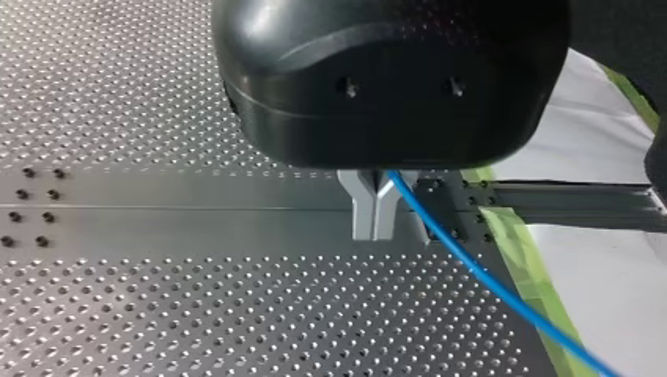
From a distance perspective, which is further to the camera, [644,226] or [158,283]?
[644,226]

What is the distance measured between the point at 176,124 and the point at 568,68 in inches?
29.08

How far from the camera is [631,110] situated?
875 millimetres

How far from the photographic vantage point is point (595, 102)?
0.867 m

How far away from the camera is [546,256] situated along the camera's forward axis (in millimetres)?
605

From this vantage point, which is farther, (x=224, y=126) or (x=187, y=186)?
(x=224, y=126)

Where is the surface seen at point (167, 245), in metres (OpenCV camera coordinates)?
(-0.180, 0.045, 0.502)

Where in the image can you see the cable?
(475, 269)

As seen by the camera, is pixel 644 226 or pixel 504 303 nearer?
pixel 504 303

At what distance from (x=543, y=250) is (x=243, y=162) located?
395 mm

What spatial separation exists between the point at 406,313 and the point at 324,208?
159 millimetres

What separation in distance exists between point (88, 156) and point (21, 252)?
0.137 m

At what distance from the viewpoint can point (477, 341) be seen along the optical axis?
1.664 feet

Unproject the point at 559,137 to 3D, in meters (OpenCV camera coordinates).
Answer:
(0.356, -0.107, 0.775)

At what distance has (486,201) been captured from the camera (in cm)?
64.5

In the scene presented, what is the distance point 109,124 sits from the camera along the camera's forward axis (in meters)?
0.590

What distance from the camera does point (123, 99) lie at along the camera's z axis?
0.622m

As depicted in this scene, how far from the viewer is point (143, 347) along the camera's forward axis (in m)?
0.433
